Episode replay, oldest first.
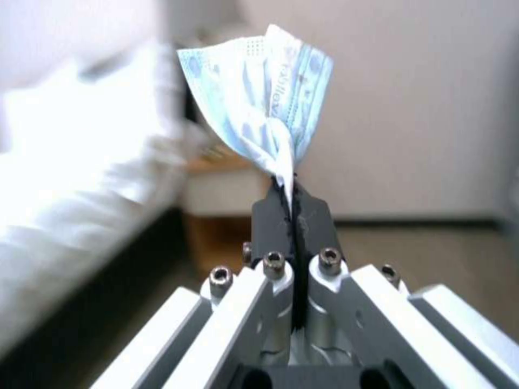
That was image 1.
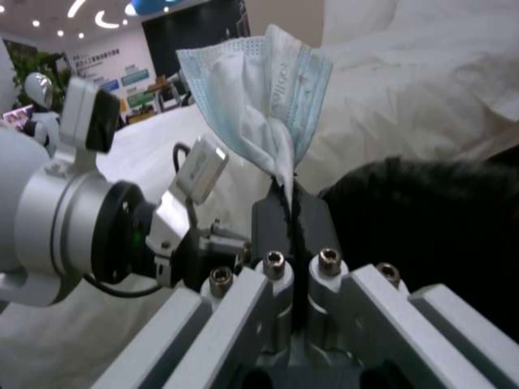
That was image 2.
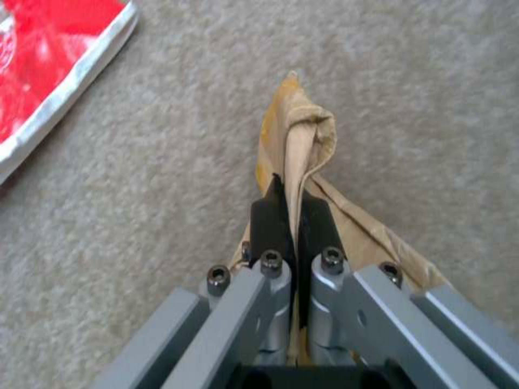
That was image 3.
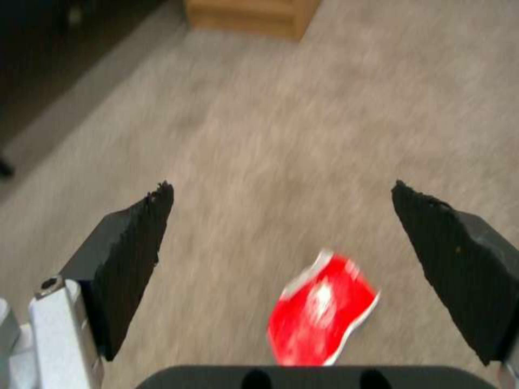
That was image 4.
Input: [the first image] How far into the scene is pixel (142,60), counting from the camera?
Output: 1263 mm.
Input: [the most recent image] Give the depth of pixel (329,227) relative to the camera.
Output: 465 mm.
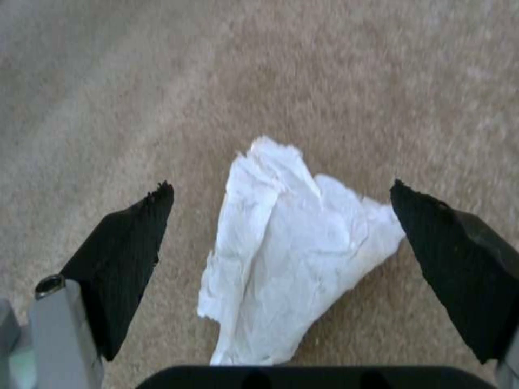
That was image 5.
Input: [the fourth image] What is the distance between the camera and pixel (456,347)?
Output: 349 mm.
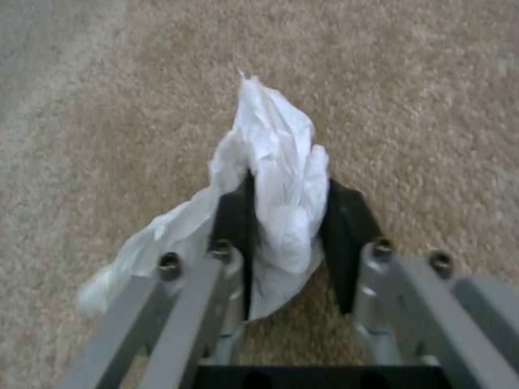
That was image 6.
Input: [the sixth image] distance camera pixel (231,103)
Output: 154 mm.
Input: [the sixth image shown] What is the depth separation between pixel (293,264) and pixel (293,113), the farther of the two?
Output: 21 mm.
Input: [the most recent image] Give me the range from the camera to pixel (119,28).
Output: 188 mm.
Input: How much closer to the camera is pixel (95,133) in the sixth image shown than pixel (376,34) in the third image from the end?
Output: 596 mm.
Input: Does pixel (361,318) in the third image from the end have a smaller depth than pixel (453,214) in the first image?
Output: Yes.
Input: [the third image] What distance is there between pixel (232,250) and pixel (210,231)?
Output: 15 mm.
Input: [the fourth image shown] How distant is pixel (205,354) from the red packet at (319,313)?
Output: 170 mm.
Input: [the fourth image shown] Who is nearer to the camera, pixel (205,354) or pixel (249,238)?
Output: Pixel (205,354).
